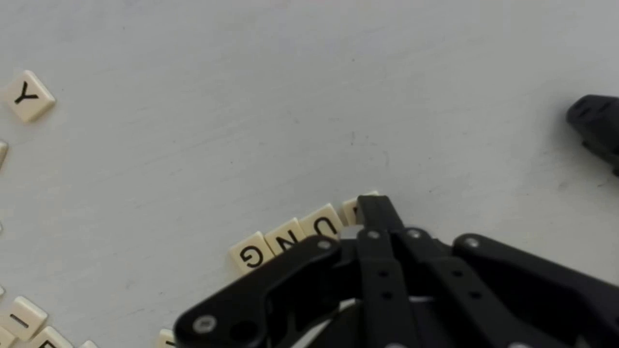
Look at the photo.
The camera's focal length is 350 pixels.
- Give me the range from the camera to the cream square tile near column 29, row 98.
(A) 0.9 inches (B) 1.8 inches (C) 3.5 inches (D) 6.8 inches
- D
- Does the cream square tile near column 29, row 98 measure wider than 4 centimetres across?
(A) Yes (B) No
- B
